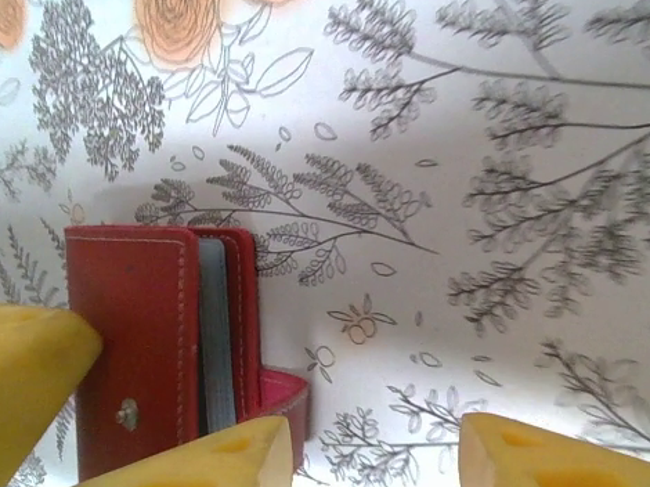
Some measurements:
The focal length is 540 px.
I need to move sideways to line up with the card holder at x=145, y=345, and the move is 2.4 inches to the left.
